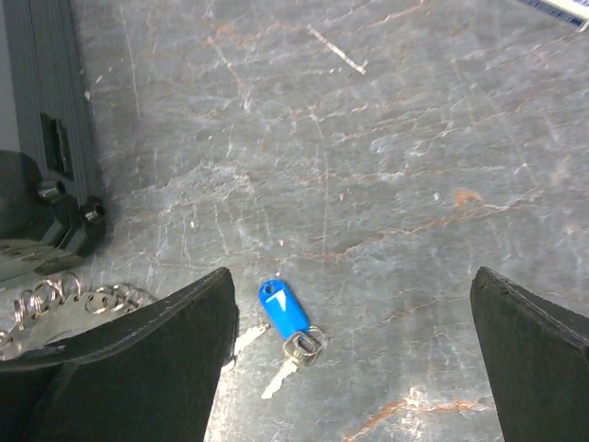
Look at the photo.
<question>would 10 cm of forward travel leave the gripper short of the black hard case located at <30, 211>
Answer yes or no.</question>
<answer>no</answer>
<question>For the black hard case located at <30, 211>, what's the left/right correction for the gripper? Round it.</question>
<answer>left: 19 cm</answer>
